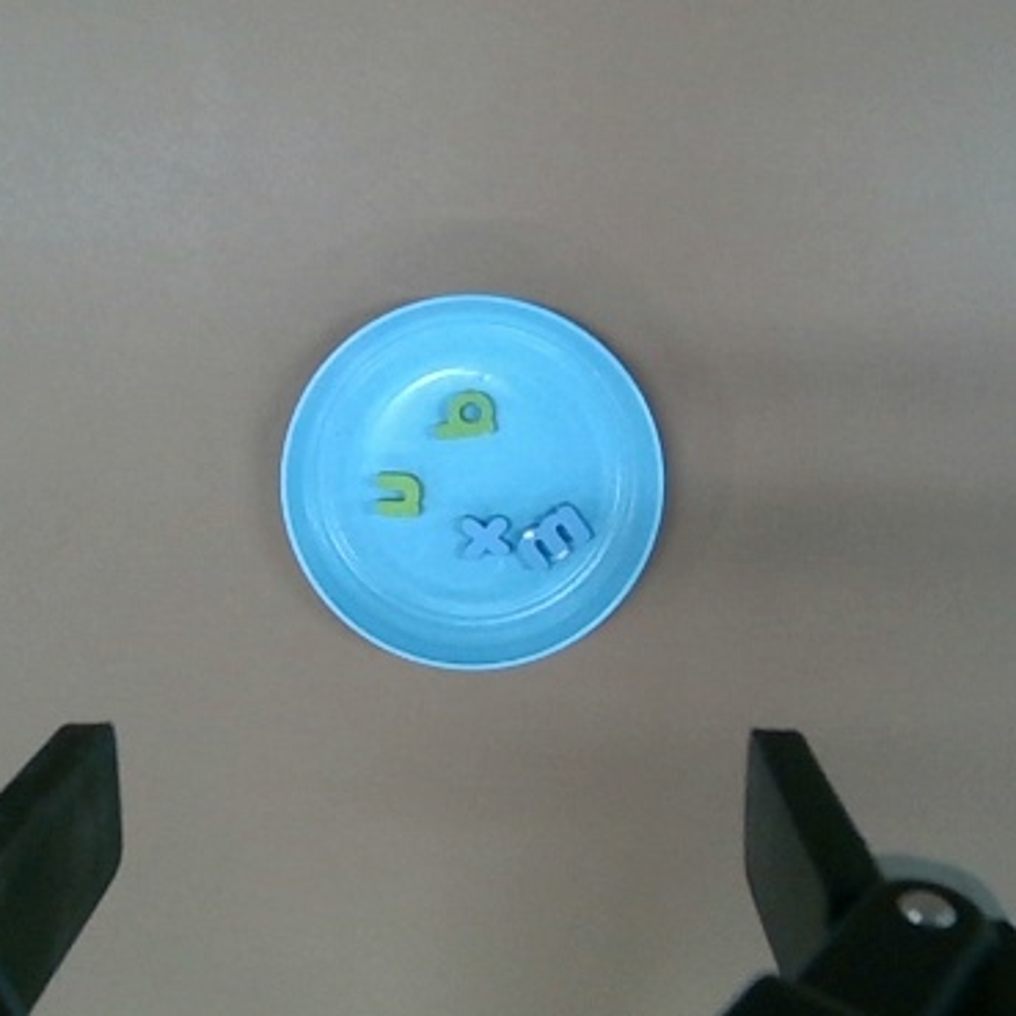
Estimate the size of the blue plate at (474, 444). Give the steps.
Physical size ≈ 19.9 cm
Edges: (282, 481), (662, 481)
Apparent size = 662 - 282 = 380 px
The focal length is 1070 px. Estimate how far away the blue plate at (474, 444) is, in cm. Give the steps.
Depth = focal length * physical size / apparent size = 1070 * 19.9 / 380 = 56.0 cm
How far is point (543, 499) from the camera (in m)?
0.580
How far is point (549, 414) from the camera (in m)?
0.575
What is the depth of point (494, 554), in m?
0.582
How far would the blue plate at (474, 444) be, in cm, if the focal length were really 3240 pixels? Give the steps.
Depth = focal length * physical size / apparent size = 3240 * 19.9 / 380 = 169.7 cm
